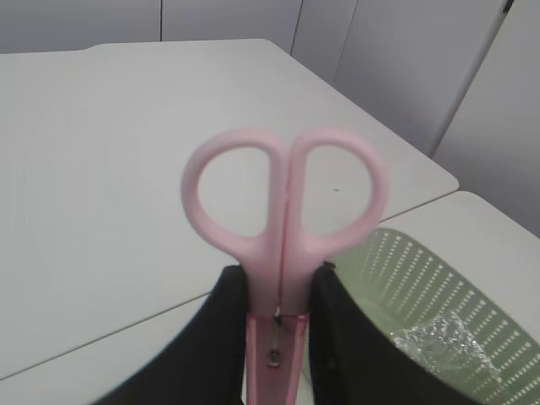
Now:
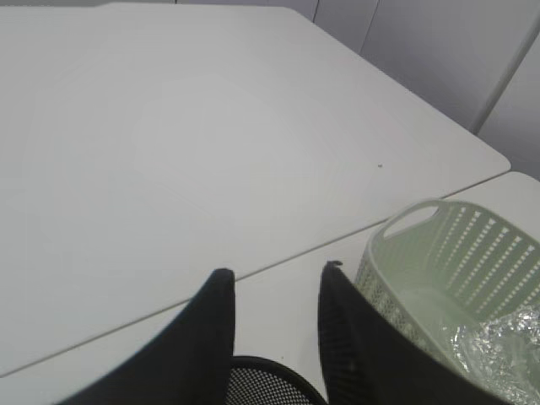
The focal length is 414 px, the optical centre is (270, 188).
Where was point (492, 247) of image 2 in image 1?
[412, 265]
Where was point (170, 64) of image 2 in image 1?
[152, 102]
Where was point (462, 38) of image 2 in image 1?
[419, 67]
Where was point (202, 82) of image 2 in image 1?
[180, 117]
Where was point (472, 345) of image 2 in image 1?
hidden
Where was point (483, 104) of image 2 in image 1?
[438, 127]
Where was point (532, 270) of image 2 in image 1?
[443, 284]
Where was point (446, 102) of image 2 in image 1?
[408, 125]
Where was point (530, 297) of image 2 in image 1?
[443, 307]
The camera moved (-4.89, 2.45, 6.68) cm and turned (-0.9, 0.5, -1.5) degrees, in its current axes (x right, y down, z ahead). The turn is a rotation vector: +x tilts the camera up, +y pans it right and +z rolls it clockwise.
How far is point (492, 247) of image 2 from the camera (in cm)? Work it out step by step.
Match in image 1: (412, 265)
Lens distortion: small
With the camera's turn undone = (412, 265) rotated by (0.9, -0.5, 1.5) degrees = (406, 262)
Shift in x = 406 − 492 = -86 px
Pixels from centre = 406 − 270 = 136 px
Depth = (focal length × move right − pixels from centre × move ahead) / shift = (414 × (-4.89) − 136 × 6.68) / (-86) = (-2024.46 − 908.48) / (-86) = -2932.94 / (-86) = 34.1 cm
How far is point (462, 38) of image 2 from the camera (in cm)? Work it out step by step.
Match in image 1: (419, 67)
Lens distortion: small
With the camera's turn undone = (419, 67) rotated by (0.9, -0.5, 1.5) degrees = (419, 64)
Shift in x = 419 − 462 = -43 px
Pixels from centre = 419 − 270 = 149 px
Depth = (focal length × move right − pixels from centre × move ahead) / shift = (414 × (-4.89) − 149 × 6.68) / (-43) = (-2024.46 − 995.32) / (-43) = -3019.78 / (-43) = 70.2 cm
